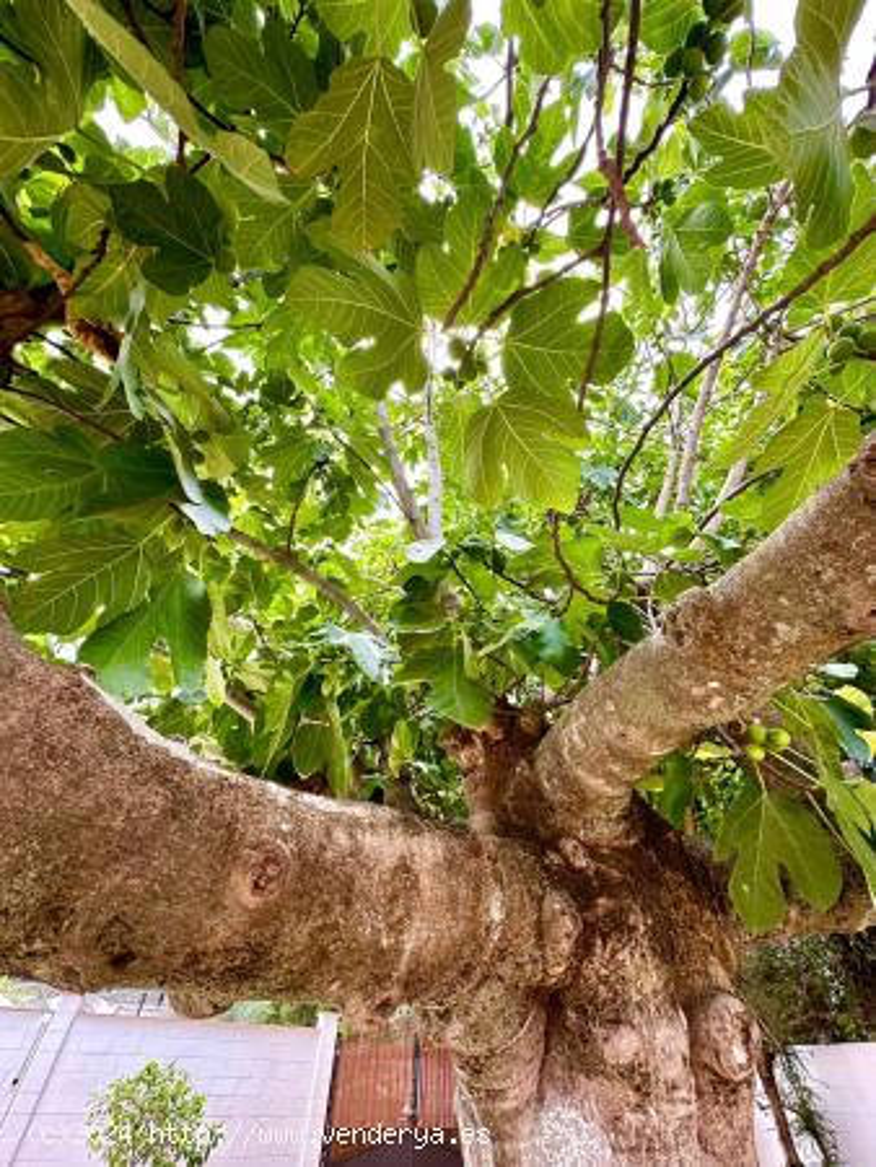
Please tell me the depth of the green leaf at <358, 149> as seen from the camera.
Around 0.843 m.
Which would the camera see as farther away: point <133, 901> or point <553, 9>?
Point <133, 901>.
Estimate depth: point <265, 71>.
Around 0.992 m.
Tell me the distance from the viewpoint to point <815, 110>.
Around 0.729 m.
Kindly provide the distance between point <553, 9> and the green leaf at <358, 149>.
Around 0.320 m.
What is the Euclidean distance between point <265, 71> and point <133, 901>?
Around 1.067 m.
